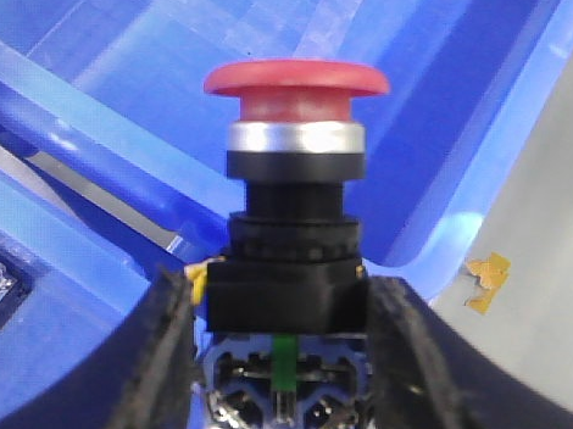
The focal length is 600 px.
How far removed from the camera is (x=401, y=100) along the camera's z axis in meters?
0.44

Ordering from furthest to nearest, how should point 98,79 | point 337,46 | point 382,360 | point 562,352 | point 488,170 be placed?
1. point 562,352
2. point 337,46
3. point 98,79
4. point 488,170
5. point 382,360

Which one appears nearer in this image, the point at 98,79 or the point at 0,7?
the point at 0,7

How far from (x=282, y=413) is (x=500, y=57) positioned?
407 mm

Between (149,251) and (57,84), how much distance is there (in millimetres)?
160

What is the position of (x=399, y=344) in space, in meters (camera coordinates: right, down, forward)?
(0.017, 0.020, 0.094)

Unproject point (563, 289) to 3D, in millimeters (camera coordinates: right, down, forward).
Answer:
(456, 122, 1007)

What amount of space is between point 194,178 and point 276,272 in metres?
0.13

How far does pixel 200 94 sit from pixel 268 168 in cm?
33.5

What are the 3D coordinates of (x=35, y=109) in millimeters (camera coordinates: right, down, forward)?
(-108, -45, 255)

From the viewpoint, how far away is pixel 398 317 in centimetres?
9.7

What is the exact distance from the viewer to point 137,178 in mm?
249

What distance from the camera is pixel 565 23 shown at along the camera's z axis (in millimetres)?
278

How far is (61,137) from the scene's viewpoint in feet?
0.84

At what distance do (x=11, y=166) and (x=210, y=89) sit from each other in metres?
0.31

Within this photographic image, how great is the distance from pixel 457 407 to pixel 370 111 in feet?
1.26

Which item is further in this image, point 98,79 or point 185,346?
point 98,79

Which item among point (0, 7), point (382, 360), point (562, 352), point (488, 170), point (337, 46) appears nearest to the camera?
point (382, 360)

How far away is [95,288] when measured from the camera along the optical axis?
219mm

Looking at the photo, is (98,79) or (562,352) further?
(562,352)

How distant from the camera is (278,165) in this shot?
110 millimetres

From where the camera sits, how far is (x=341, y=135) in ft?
0.37

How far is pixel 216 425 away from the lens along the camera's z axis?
0.398 ft
